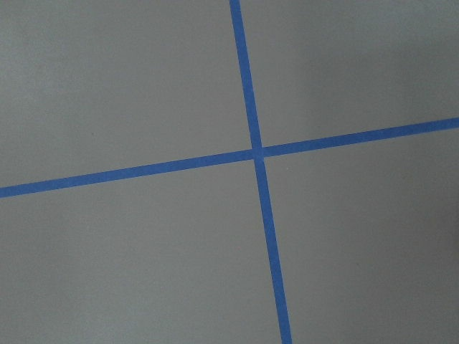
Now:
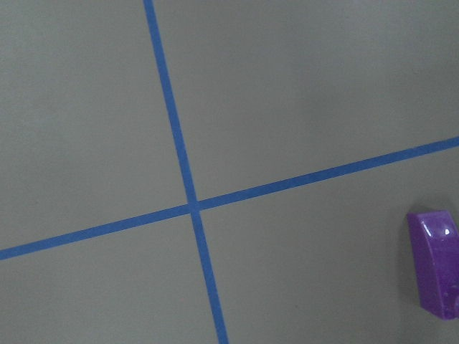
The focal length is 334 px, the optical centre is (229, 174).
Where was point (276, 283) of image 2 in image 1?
[337, 238]
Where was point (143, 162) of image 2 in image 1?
[209, 101]
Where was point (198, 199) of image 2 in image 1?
[263, 145]
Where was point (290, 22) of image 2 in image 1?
out of view
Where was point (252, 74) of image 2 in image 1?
[332, 17]
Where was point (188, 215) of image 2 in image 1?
[252, 161]
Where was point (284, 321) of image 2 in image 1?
[342, 277]
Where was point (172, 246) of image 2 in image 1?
[232, 192]
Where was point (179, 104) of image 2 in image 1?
[252, 43]
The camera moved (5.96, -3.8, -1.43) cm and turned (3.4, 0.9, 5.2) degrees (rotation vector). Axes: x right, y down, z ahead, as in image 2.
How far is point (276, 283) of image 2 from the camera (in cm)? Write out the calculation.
In image 1: (337, 238)
Lens distortion: small
With the camera's turn undone = (337, 238) rotated by (-3.4, -0.9, -5.2) degrees = (339, 248)
Parallax in x = 339 - 276 = 63 px
Pixels from centre = 339 - 229 = 110 px
Depth = (focal length * move right - pixels from centre * move ahead) / parallax = (334 * 5.96 - 110 * (-1.43)) / 63 = (1990.64 - (-157.3)) / 63 = 2147.94 / 63 = 34.1 cm
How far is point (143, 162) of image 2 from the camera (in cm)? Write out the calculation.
In image 1: (209, 101)
Lens distortion: small
With the camera's turn undone = (209, 101) rotated by (-3.4, -0.9, -5.2) degrees = (198, 124)
Parallax in x = 198 - 143 = 55 px
Pixels from centre = 198 - 229 = -31 px
Depth = (focal length * move right - pixels from centre * move ahead) / parallax = (334 * 5.96 - (-31) * (-1.43)) / 55 = (1990.64 - 44.33) / 55 = 1946.31 / 55 = 35.4 cm
